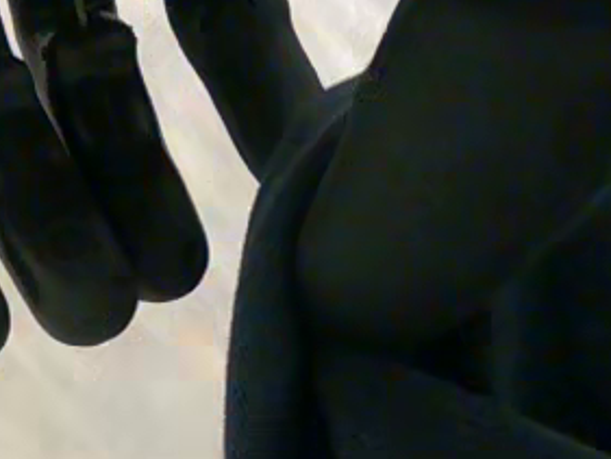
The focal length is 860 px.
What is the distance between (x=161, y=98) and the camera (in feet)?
1.638

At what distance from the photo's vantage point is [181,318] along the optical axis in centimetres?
49.0

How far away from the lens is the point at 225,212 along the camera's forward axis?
0.503 meters

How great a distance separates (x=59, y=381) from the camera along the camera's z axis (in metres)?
0.468

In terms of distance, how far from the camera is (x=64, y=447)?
1.525ft

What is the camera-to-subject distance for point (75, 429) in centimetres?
46.8

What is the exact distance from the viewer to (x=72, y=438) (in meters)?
0.467

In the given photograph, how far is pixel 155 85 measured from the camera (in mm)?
499
